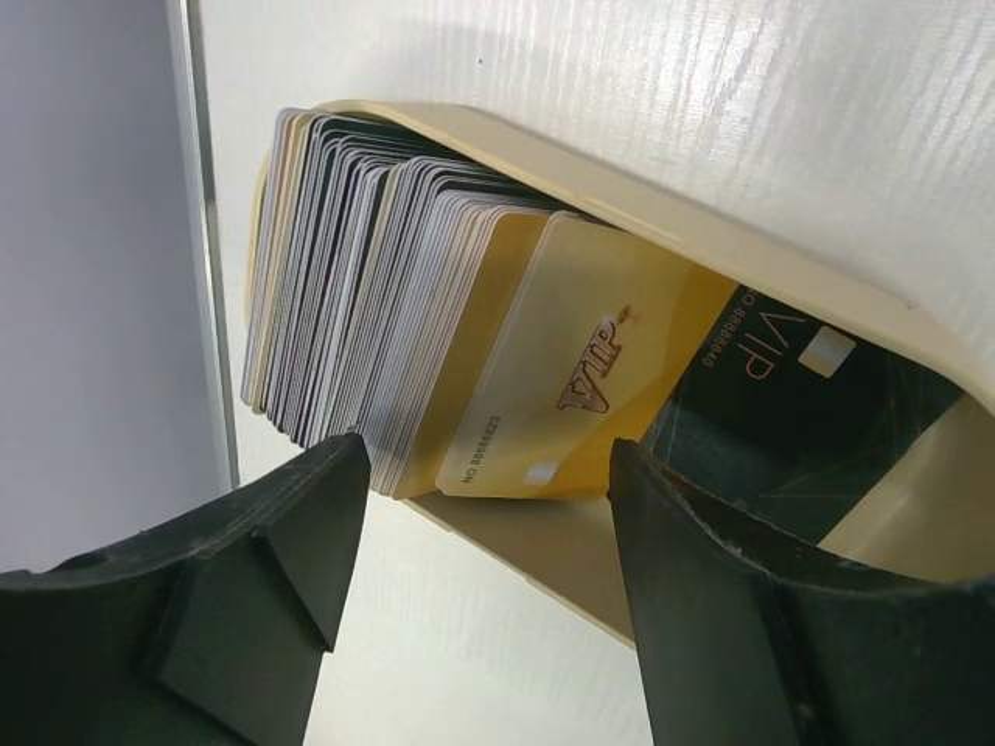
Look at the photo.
end effector lateral offset to the beige tray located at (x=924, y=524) - 0.097 metres right.
the beige tray depth from viewpoint - 0.131 metres.
